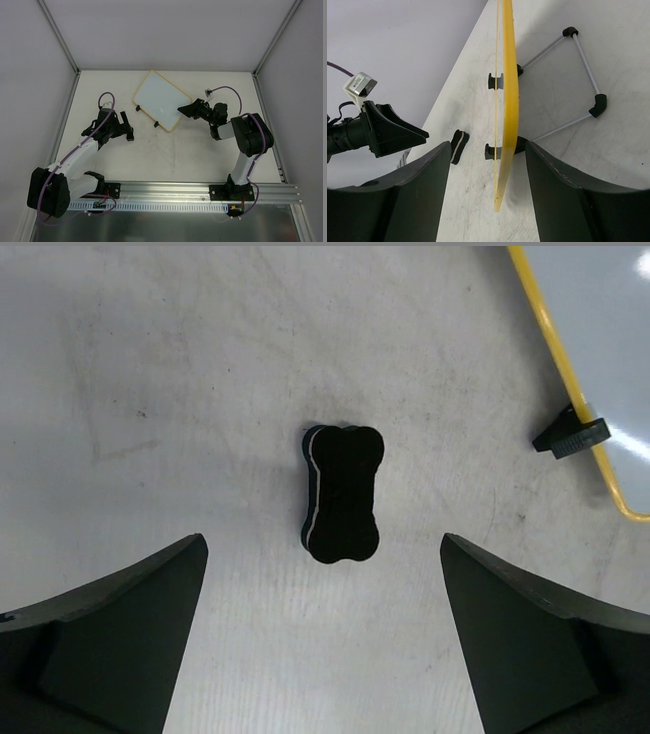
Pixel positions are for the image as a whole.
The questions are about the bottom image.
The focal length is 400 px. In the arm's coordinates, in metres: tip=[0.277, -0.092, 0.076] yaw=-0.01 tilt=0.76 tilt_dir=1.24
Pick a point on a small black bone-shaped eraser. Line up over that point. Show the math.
Small black bone-shaped eraser: at (343, 495)
Where the gripper would land: (286, 507)
Error right in the picture ~ 0.026 m
Error up in the picture ~ 0.008 m
Picture right, in the arm's axes = (cos(yaw), sin(yaw)) = (cos(-0.01), sin(-0.01)) = (1.000, -0.010)
Picture up, in the arm's axes = (-sin(yaw), cos(yaw)) = (0.010, 1.000)
Move = error right * picture right + error up * picture up = 0.026 * (1.000, -0.010) + 0.008 * (0.010, 1.000) = (0.026, 0.008) m
Goal = tip + move = (0.277, -0.092) + (0.026, 0.008) = (0.303, -0.084) m
Length of the move = sqrt(0.026**2 + 0.008**2) = 0.027 m
Lined up before moving (within 0.02 m)? 0.027 >= 0.02, so no
